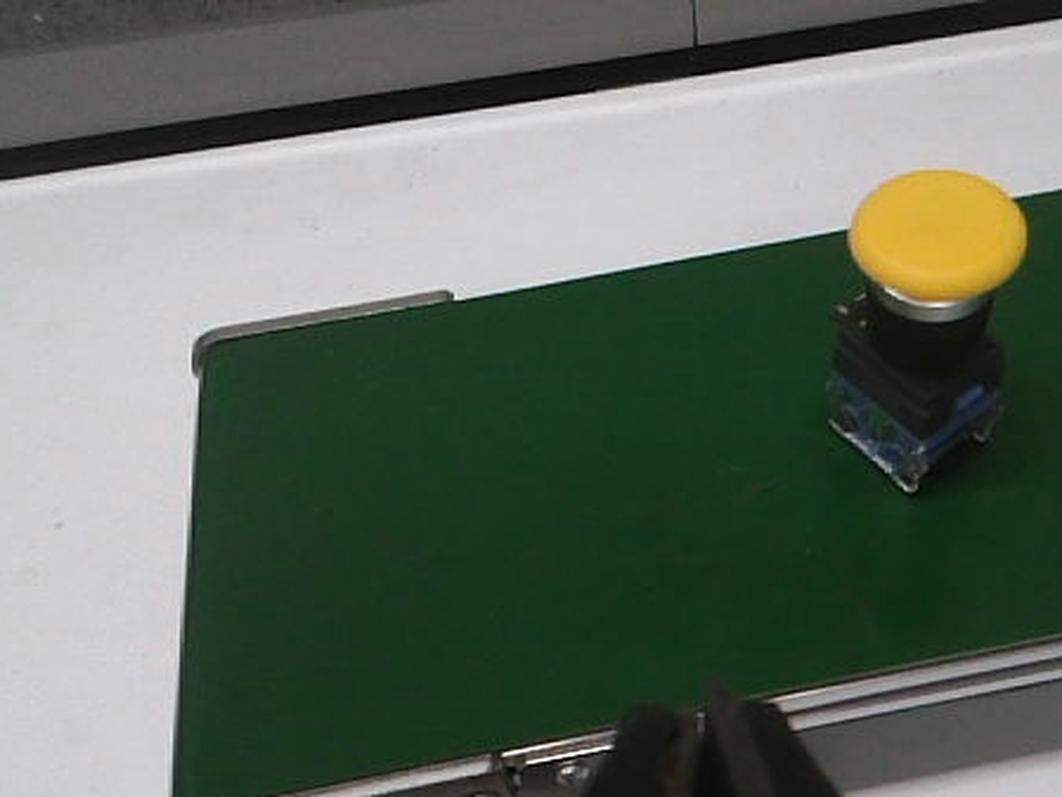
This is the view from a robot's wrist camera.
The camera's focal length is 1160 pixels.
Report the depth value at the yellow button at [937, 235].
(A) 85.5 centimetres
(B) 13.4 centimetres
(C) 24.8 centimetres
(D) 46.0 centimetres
(C) 24.8 centimetres
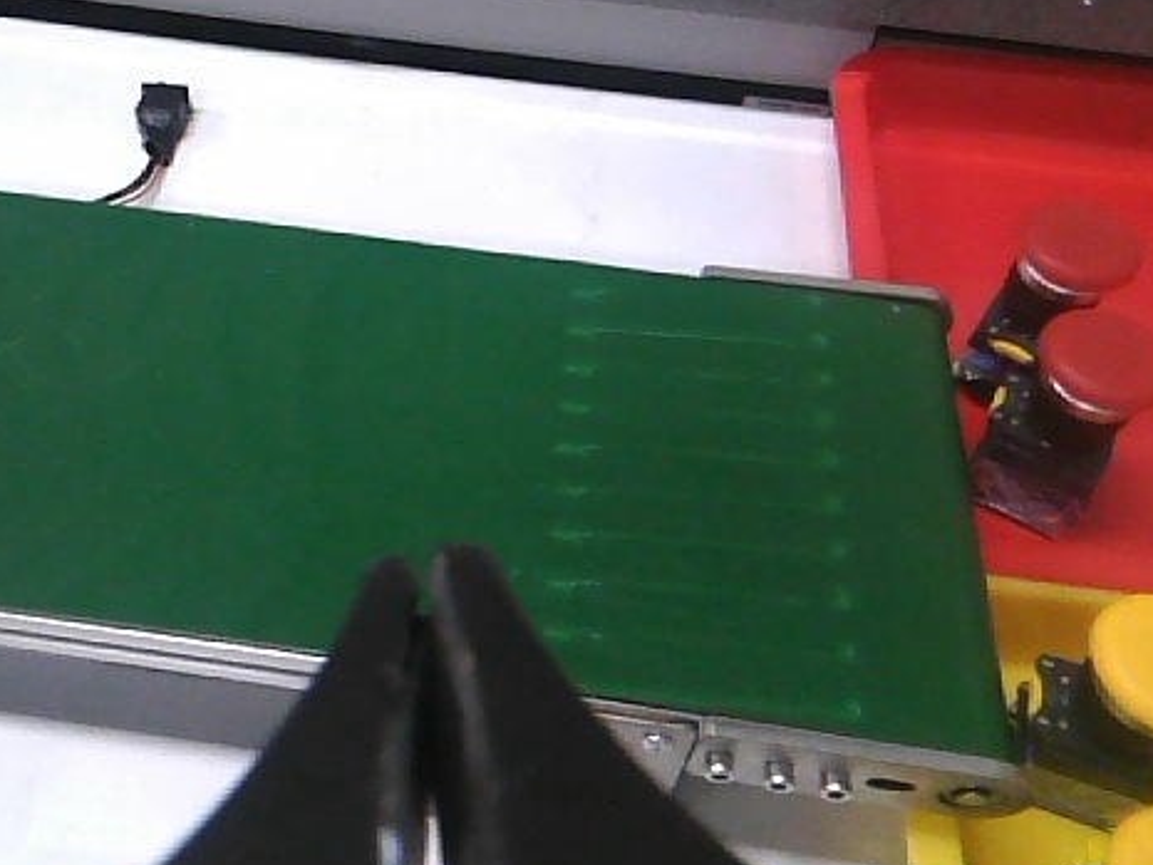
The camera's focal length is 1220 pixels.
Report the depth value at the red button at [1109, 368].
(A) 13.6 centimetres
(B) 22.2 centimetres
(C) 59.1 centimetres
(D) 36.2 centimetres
(D) 36.2 centimetres
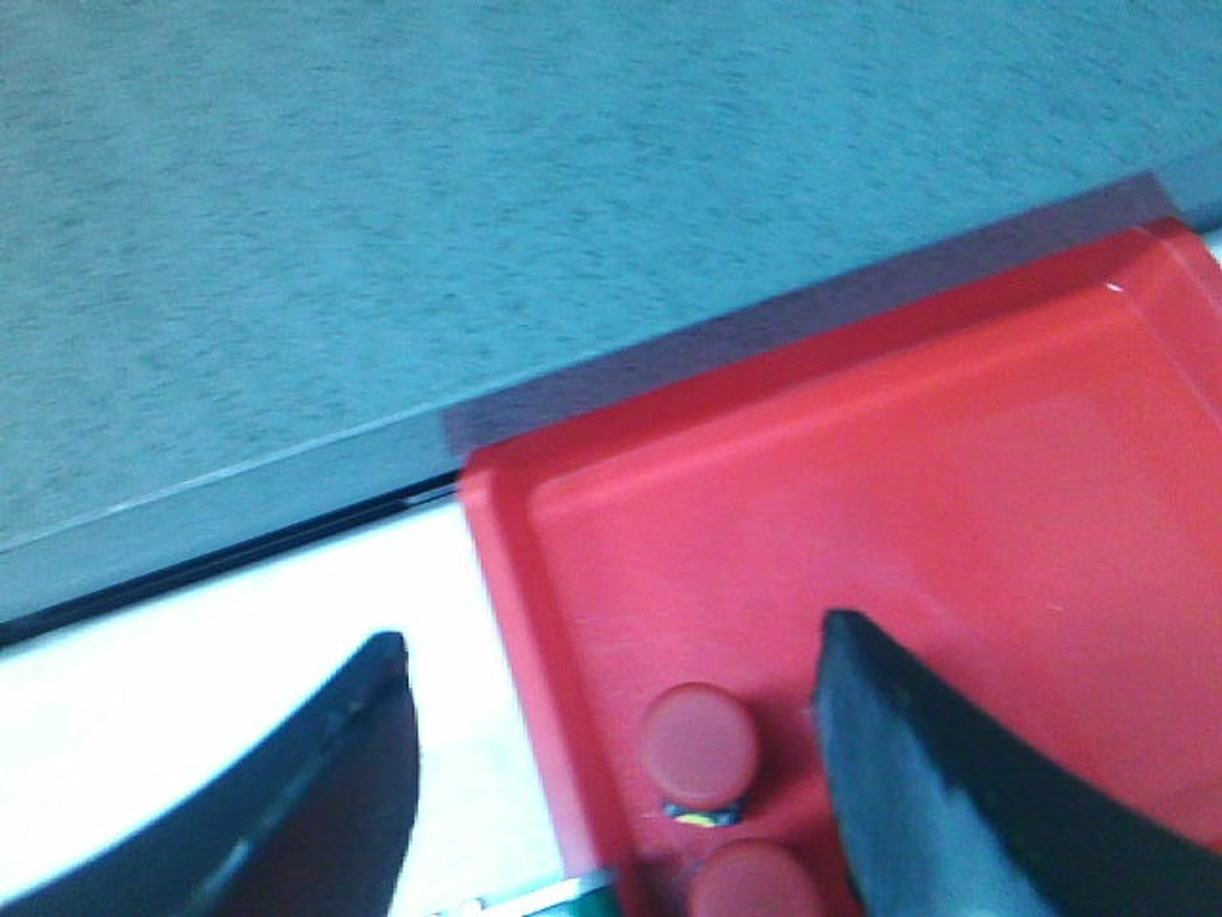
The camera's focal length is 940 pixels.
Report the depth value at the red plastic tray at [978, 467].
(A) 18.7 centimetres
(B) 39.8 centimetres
(B) 39.8 centimetres
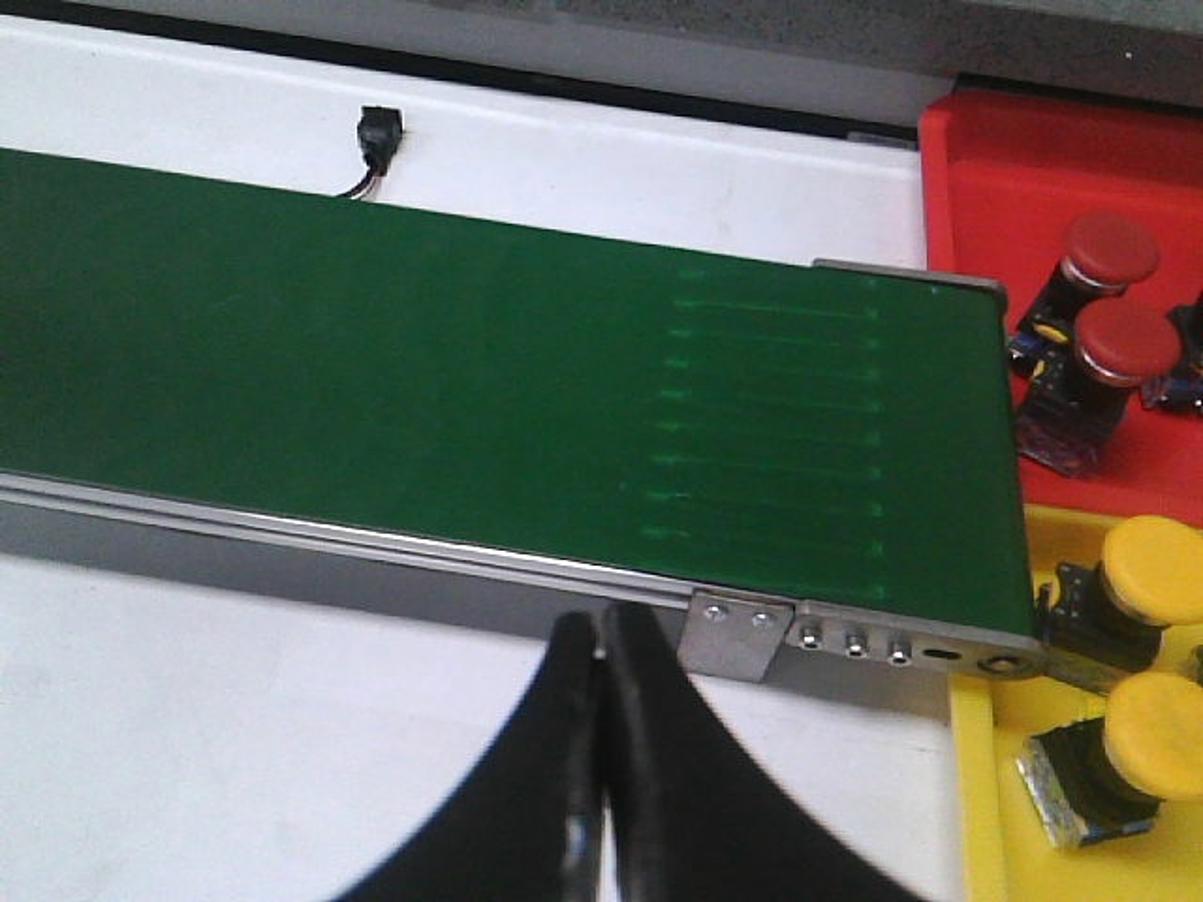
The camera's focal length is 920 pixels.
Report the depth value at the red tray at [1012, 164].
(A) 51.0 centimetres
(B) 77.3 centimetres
(A) 51.0 centimetres
